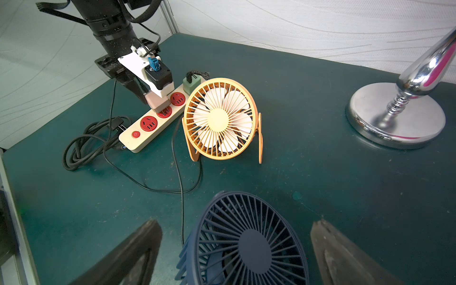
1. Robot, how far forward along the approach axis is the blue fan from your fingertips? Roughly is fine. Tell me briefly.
Something like 4 centimeters.
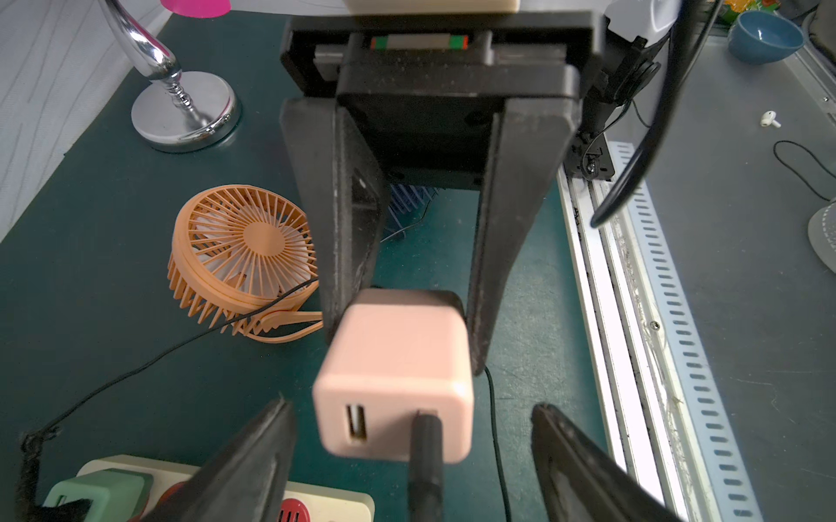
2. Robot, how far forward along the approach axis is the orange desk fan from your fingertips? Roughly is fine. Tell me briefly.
Something like 16 centimeters.
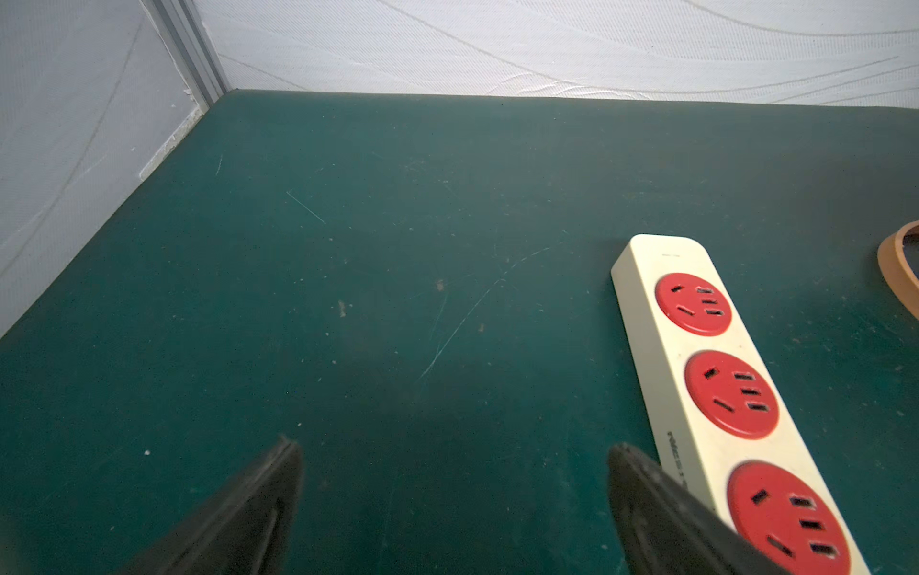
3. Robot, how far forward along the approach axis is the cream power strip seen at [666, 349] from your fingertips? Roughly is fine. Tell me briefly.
Something like 6 centimeters.
